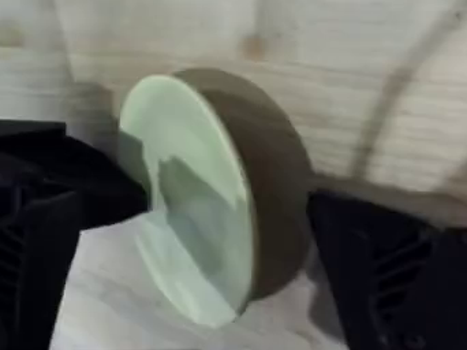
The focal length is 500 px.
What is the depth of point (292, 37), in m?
0.20
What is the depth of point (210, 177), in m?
0.20
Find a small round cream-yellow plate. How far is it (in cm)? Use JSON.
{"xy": [178, 153], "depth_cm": 22.6}
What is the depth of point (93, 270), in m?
0.32
